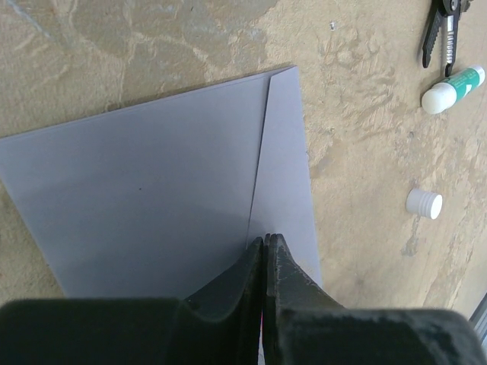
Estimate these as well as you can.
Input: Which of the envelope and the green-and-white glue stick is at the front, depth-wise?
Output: The envelope, it seems.
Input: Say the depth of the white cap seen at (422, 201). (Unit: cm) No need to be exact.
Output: Depth: 25 centimetres.
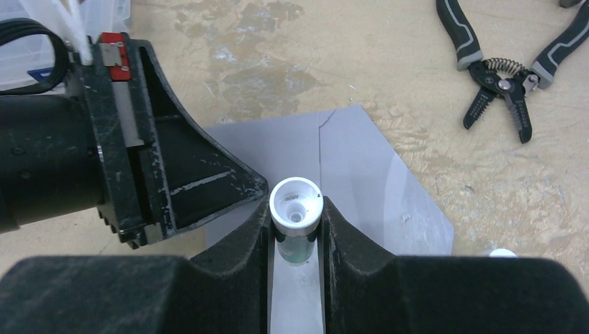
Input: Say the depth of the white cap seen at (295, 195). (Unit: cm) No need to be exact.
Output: Depth: 11 centimetres.
